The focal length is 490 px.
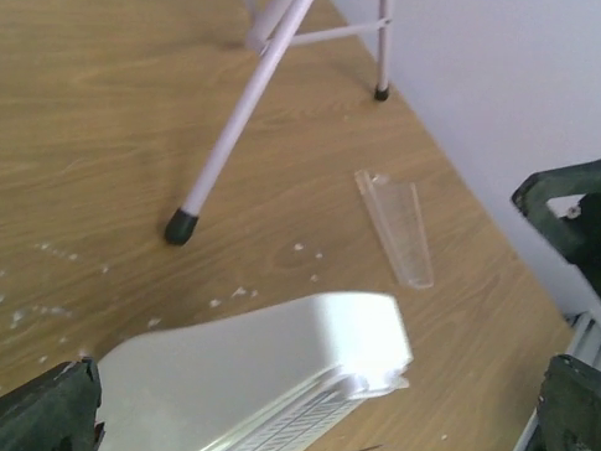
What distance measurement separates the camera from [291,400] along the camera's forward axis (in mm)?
161

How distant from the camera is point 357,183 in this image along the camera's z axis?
0.539m

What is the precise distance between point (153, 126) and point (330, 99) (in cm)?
25.2

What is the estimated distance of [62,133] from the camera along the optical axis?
0.365 meters

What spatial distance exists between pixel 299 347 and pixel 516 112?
61.0 cm

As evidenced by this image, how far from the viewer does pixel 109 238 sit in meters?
0.345

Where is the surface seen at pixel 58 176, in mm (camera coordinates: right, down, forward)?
(-171, -35, 347)

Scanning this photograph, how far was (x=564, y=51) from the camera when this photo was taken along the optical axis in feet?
1.952

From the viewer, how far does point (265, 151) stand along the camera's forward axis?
0.482 meters

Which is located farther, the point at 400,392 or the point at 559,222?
the point at 400,392

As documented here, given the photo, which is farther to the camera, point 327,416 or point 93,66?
point 93,66

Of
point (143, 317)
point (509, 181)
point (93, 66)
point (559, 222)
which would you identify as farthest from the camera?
point (509, 181)

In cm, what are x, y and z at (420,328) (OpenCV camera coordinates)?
(11.9, 10.2, 47.8)

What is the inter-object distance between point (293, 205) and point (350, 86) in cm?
25.1

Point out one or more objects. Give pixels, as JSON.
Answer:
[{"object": "clear strip", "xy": [394, 228]}]

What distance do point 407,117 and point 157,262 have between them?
0.454m

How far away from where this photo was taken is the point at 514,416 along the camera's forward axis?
1.610 ft

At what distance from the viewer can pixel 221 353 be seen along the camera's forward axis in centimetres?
18.1
